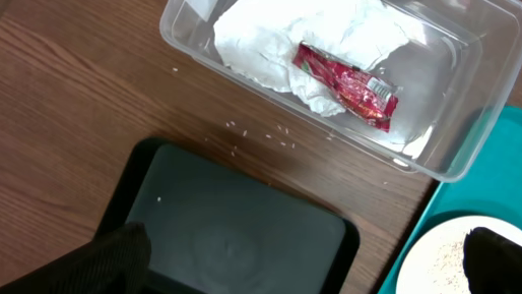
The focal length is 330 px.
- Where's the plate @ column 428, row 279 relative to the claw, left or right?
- Right, that's it.
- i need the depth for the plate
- 39.2 cm or so.
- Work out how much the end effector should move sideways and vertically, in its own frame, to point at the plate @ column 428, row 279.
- Move 14.1 cm right and 26.8 cm down.
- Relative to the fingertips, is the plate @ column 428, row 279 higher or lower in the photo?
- In the photo, the plate @ column 428, row 279 appears lower than the fingertips.
